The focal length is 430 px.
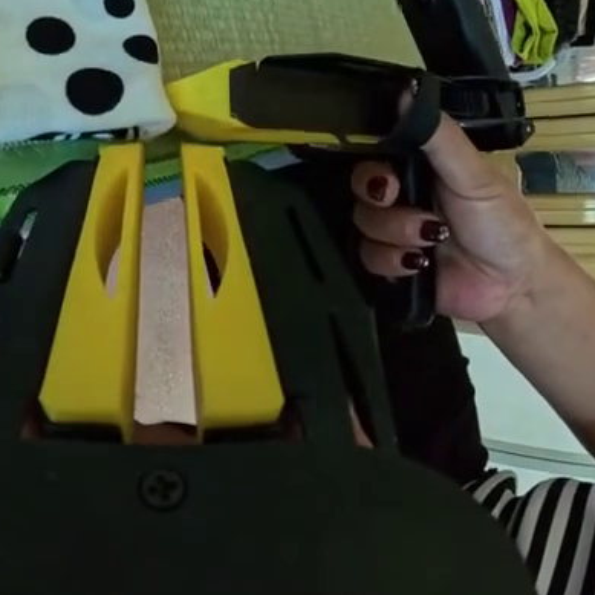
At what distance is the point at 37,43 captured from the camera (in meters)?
0.181

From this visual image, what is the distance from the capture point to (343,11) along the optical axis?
1.779 ft

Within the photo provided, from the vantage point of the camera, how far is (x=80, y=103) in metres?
0.204

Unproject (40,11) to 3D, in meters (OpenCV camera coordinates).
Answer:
(-0.145, -0.163, 0.179)

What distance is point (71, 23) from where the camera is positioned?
0.196 m

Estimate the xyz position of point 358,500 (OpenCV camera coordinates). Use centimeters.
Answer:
(1.0, 2.9, 6.2)

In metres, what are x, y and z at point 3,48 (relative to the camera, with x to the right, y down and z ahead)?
(-0.155, -0.130, 0.165)

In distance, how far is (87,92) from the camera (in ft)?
0.680

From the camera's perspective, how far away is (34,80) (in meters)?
0.182

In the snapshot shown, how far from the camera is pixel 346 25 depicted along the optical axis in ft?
1.808

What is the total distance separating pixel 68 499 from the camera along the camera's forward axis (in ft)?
0.167

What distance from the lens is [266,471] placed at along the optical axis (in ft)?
0.200
